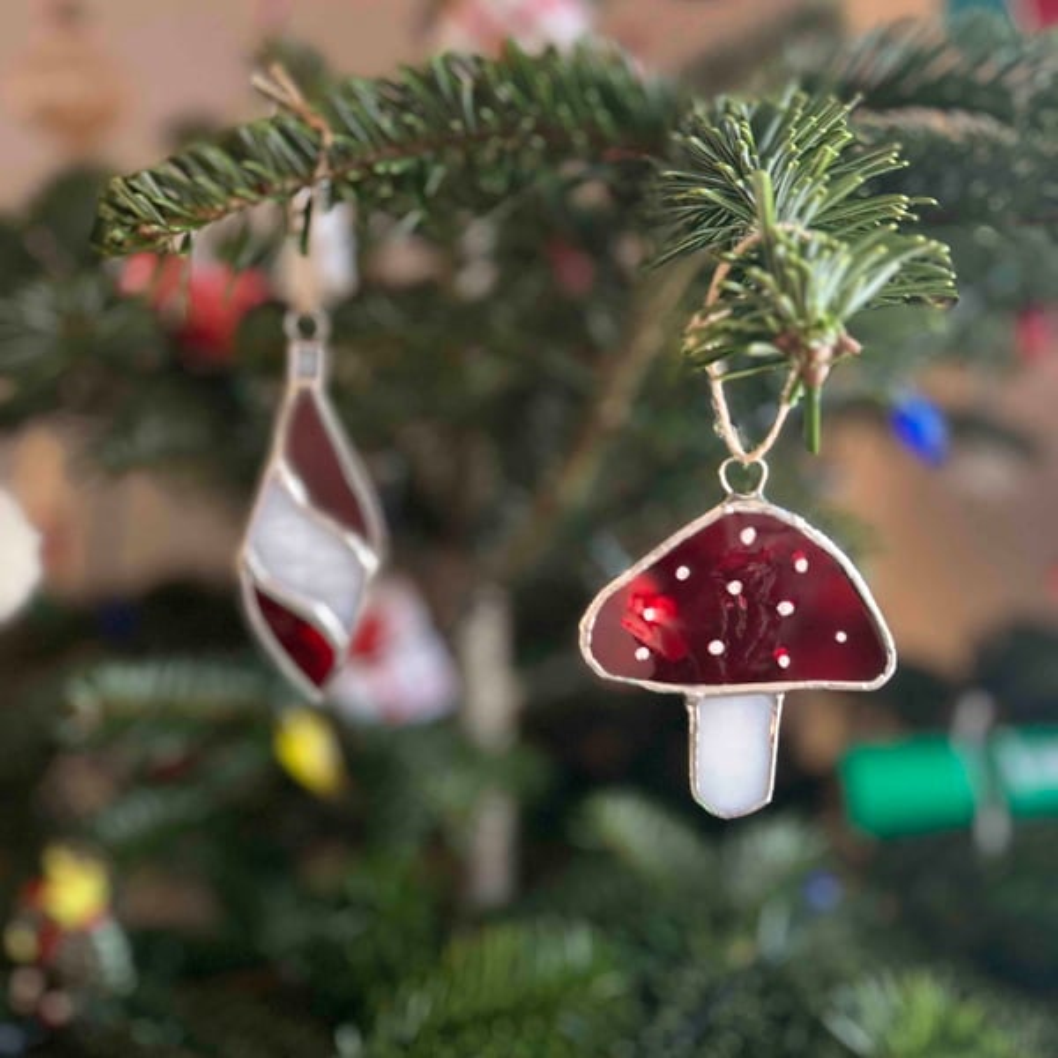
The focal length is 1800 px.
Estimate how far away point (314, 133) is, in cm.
42.1
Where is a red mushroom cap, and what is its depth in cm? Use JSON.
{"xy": [739, 612], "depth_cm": 39.4}
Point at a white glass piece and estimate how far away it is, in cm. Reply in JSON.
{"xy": [305, 554], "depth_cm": 49.0}
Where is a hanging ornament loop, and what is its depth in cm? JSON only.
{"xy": [720, 379], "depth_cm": 36.2}
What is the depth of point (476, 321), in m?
0.574
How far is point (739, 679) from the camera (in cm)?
39.4
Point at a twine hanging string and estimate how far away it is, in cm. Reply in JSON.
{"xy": [304, 203], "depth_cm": 47.7}
